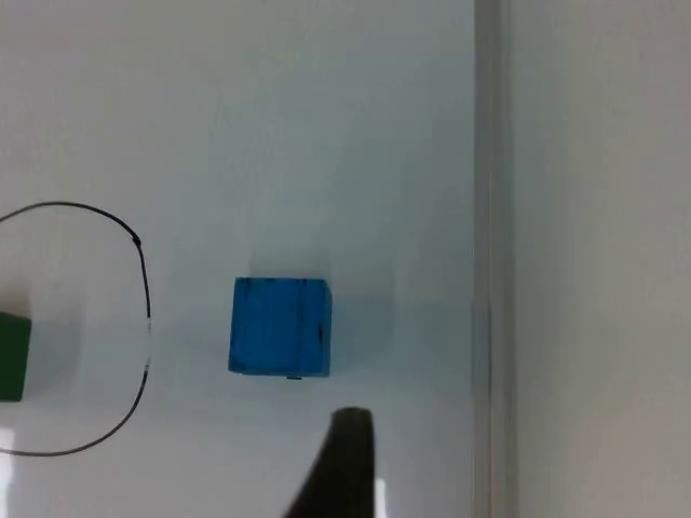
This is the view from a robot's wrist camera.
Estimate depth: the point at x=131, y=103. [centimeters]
44.0 cm.
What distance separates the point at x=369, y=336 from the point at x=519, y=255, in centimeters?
10.4 cm.
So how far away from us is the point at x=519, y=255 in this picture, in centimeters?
40.2 cm.
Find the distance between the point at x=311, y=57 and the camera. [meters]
0.439 m.
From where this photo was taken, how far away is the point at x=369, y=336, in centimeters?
39.2 cm.
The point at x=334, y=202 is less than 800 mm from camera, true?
Yes.
